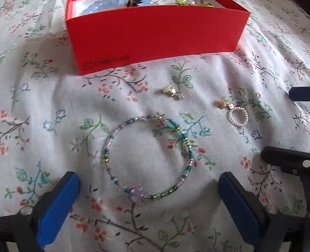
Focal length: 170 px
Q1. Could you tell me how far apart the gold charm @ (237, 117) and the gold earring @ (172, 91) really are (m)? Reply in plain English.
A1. Straight line: 0.063m.

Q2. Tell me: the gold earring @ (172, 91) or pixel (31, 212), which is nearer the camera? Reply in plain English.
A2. Pixel (31, 212) is closest.

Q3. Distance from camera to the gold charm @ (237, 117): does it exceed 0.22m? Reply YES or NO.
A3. NO

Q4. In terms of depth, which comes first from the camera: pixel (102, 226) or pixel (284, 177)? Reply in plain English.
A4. Looks like pixel (102, 226).

